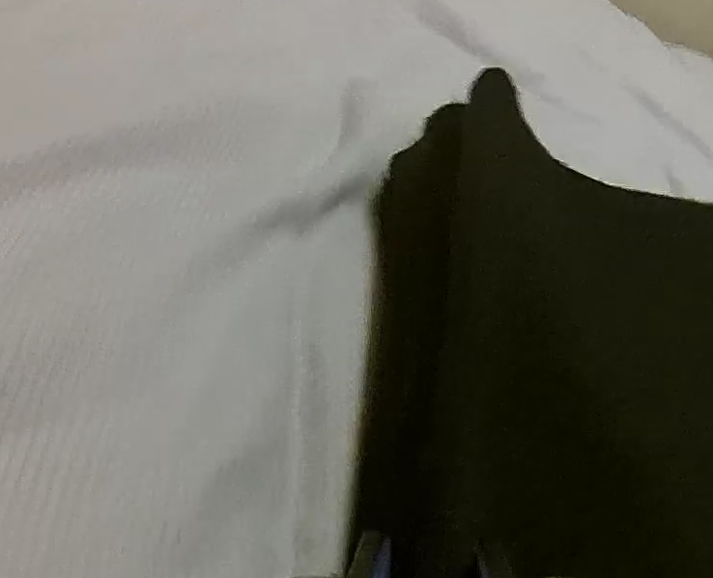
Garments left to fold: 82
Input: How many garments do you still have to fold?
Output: 82 garments
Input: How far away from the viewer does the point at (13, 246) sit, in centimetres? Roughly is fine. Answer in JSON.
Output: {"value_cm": 17}
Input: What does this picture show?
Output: It shows a large, very dark item that looks like cloth against pale, creased fabric, with the tips of your gripper just visible at the bottom edge.
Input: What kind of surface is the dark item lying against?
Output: Pale, wrinkled fabric
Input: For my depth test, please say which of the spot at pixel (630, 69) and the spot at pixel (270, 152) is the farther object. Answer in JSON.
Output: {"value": "spot at pixel (630, 69)"}
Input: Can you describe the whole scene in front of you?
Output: I see a pale, wrinkled piece of fabric filling most of the view, with a large, very dark piece of cloth or similar material on the right. The dark item has a rounded tip sticking up near its top left and a curved upper edge. The tips of my gripper just show at the bottom, and a bit of beige background is visible in the top right corner.
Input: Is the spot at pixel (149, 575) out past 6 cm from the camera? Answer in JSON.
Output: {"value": true}
